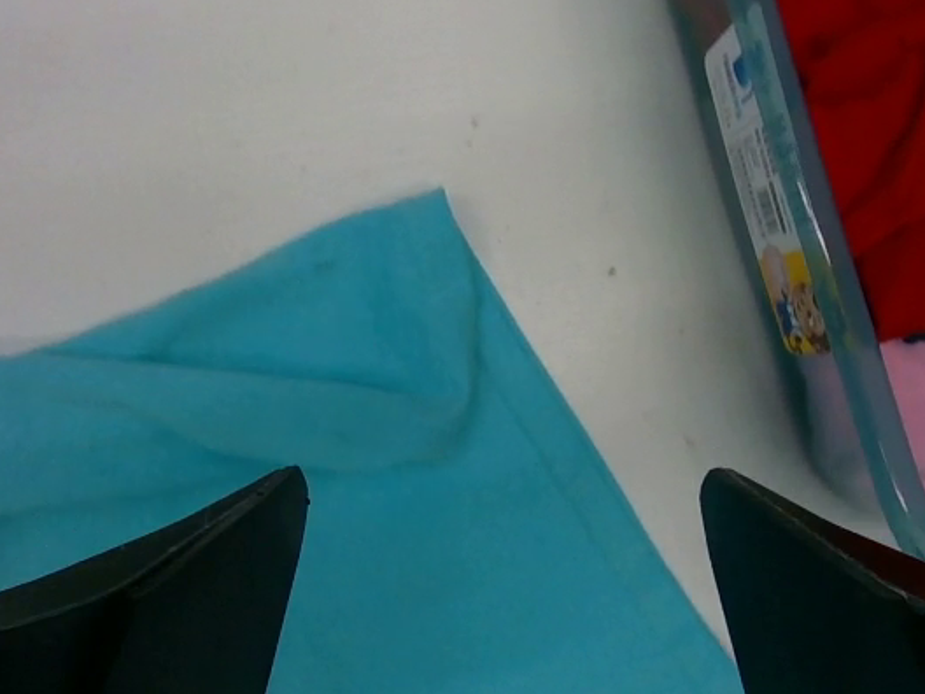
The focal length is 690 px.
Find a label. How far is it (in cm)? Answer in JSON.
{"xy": [778, 247], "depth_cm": 26.2}
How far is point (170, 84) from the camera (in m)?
0.254
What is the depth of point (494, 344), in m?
0.281
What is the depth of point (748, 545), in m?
0.124
